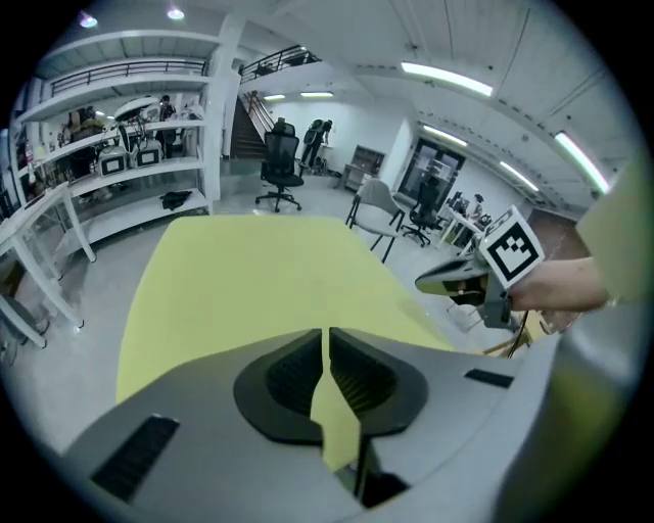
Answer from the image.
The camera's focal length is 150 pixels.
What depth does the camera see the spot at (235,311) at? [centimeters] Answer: 23.7 centimeters
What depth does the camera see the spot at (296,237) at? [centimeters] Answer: 45.6 centimeters
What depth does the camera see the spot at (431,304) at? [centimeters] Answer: 149.2 centimeters
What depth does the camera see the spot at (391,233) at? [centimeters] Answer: 133.5 centimeters
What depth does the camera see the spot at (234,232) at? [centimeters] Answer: 39.3 centimeters
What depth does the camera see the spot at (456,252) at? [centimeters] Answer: 297.1 centimeters
